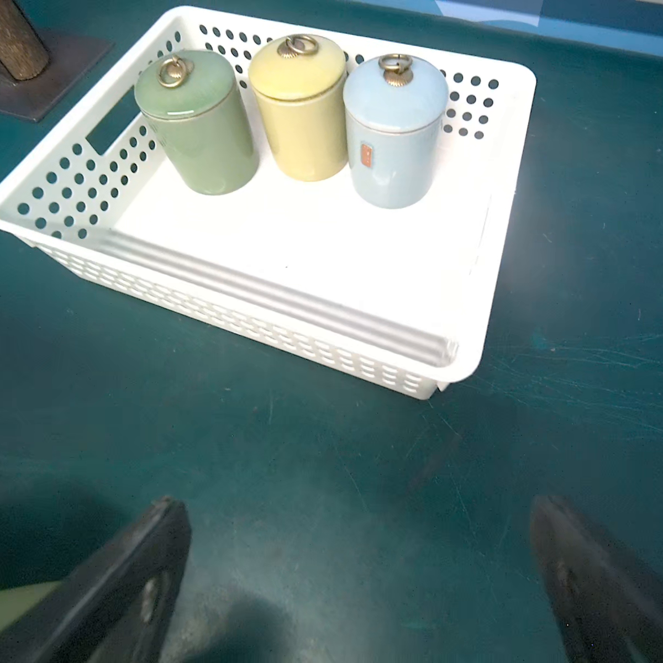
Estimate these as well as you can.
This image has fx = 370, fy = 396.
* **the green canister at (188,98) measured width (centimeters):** 7
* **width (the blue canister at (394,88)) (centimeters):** 7
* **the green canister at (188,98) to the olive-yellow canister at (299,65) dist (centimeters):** 9
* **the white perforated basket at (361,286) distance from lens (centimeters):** 32
